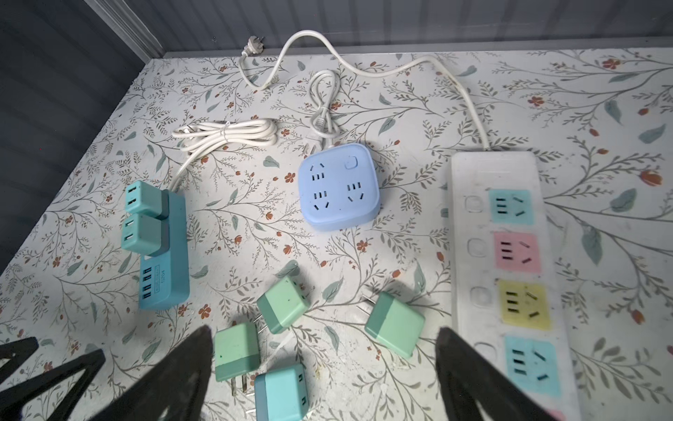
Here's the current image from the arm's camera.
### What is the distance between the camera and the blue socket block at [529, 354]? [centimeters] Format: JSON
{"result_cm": 18.7}

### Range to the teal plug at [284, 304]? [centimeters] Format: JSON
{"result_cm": 25.7}

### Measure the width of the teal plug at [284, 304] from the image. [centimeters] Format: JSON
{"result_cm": 4.8}

